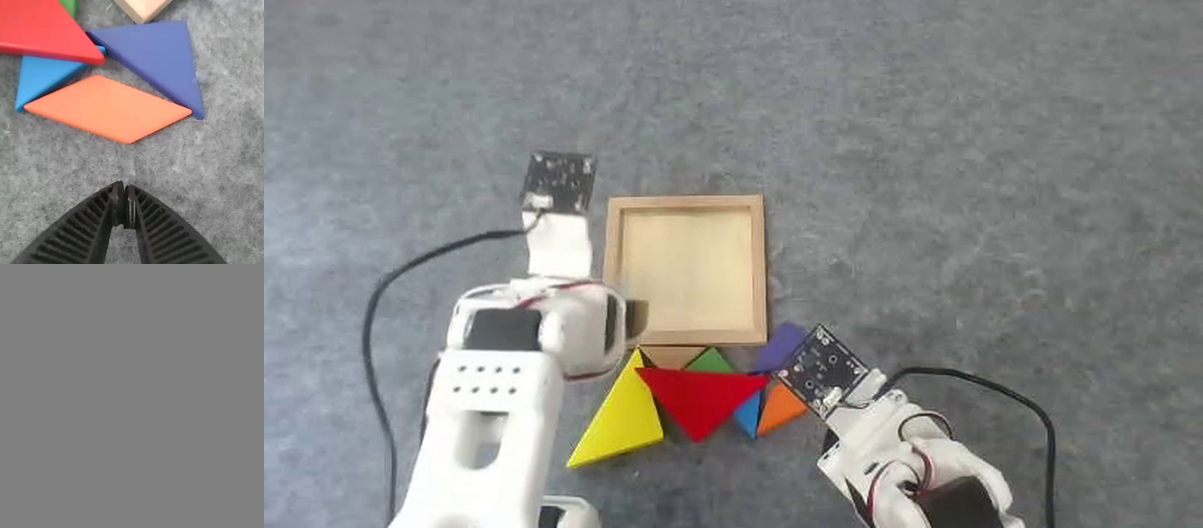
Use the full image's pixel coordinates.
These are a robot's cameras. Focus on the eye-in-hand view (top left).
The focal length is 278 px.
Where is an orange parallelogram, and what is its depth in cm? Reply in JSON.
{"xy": [106, 107], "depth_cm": 12.8}
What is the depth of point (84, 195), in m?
0.133
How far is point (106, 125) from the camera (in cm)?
12.8
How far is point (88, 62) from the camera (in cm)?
12.7
